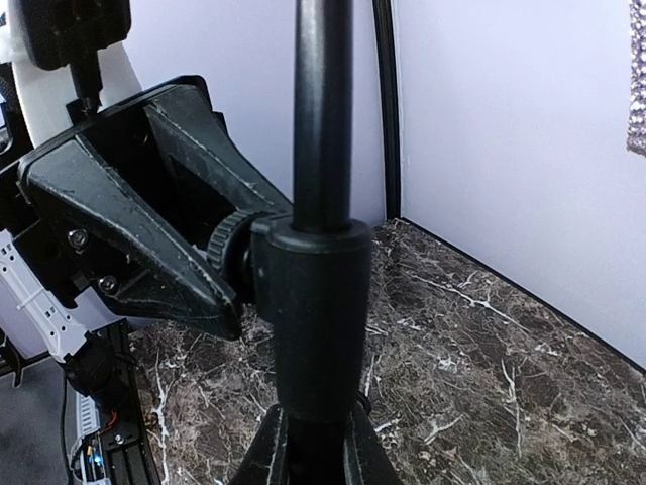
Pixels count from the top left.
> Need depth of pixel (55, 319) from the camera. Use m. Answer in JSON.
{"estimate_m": 0.373}
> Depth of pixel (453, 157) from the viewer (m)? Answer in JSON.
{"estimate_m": 0.678}
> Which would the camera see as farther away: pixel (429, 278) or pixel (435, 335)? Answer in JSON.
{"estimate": "pixel (429, 278)"}
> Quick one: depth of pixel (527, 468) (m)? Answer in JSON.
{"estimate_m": 0.324}
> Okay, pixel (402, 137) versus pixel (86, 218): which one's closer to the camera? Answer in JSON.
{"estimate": "pixel (86, 218)"}
